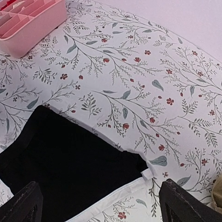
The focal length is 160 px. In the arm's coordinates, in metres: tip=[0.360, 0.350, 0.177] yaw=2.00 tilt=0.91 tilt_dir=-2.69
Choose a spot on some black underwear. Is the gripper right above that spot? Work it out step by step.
Black underwear: at (71, 167)
Spot straight below the gripper: (104, 186)
Error right in the picture ≈ -0.055 m
Error up in the picture ≈ 0.032 m
Picture right, in the arm's axes = (cos(yaw), sin(yaw)) = (cos(2.00), sin(2.00)) = (-0.416, 0.909)
Picture up, in the arm's axes = (-sin(yaw), cos(yaw)) = (-0.909, -0.416)
Move = error right × picture right + error up × picture up = -0.055 × (-0.416, 0.909) + 0.032 × (-0.909, -0.416) = (-0.006, -0.063) m
Goal = tip + move = (0.360, 0.350) + (-0.006, -0.063) = (0.354, 0.287) m
Distance to move = √((-0.006)² + (-0.063)²) = 0.063 m
Lined up (within 0.02 m)? 0.063 ≥ 0.02, so no
